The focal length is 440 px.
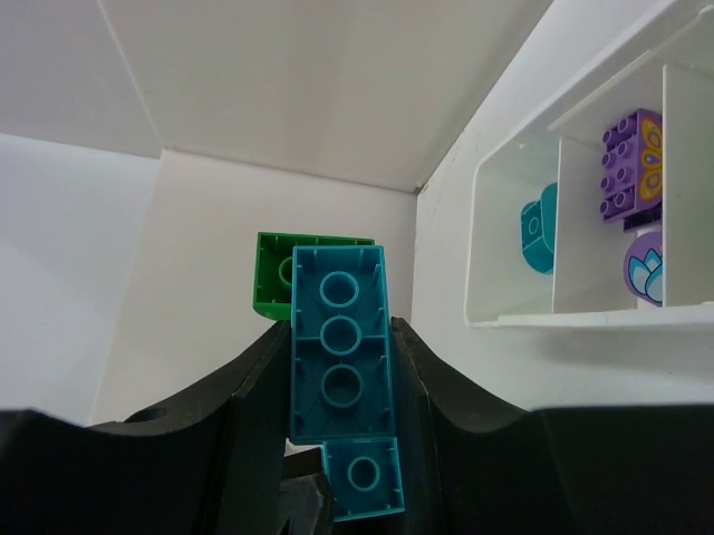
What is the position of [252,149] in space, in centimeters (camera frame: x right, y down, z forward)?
(-21.2, -24.1, 87.8)

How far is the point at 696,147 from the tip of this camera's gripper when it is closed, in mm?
196

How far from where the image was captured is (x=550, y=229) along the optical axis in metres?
0.310

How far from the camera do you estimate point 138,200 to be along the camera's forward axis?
0.911 metres

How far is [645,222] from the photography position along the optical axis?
0.862 ft

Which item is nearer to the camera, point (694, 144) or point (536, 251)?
point (694, 144)

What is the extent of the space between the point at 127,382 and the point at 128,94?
19.87 inches

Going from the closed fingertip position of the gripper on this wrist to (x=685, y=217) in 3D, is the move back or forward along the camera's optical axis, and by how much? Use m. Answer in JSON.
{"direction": "forward", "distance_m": 0.055}

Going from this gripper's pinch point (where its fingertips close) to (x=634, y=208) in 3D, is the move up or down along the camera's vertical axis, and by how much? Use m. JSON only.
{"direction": "up", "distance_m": 0.055}

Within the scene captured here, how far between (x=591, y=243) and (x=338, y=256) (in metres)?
0.212

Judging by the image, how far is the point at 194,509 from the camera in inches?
2.44

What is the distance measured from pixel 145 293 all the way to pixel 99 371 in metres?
0.163

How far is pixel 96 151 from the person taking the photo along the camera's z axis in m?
0.927

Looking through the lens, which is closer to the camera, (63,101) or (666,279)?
(666,279)

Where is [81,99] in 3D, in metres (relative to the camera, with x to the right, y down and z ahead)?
(-0.494, -0.305, 0.776)

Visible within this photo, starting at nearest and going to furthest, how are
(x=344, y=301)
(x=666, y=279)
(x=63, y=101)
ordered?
1. (x=344, y=301)
2. (x=666, y=279)
3. (x=63, y=101)

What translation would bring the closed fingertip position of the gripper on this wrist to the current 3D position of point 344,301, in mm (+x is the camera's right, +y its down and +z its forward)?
(0, -8, 7)

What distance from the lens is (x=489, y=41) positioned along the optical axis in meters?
0.562

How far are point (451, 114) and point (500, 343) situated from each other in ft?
1.317

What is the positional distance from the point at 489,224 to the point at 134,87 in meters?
0.660

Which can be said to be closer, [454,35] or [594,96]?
[594,96]

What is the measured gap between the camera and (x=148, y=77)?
70.5 cm

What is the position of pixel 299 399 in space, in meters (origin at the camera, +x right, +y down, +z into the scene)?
(-0.018, 0.039, 0.132)

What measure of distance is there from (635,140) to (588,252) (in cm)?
7.4

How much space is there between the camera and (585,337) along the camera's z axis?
13.73 inches

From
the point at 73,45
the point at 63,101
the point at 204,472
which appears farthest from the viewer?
the point at 63,101

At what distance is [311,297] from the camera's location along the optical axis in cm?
15.2
